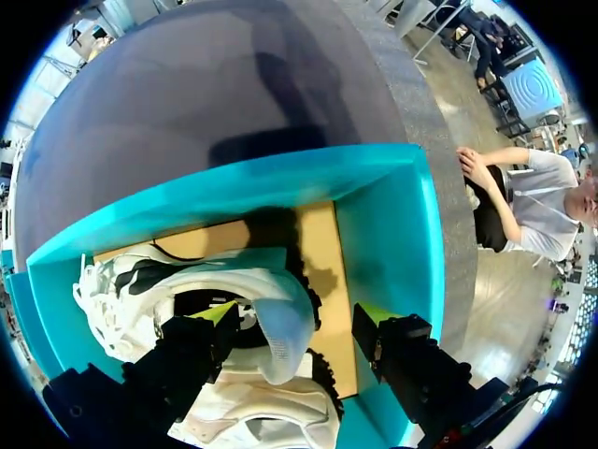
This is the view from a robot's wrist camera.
The distance between the lens and the surface at <326, 394> is 5.7 inches.
The range from the camera to the surface at <292, 304> is 4.2 inches.
How much farther the surface at <338, 300> is than the surface at <289, 354> from the camera: 5.0 inches.
The picture puts the surface at <148, 292> at a depth of 3.9 inches.
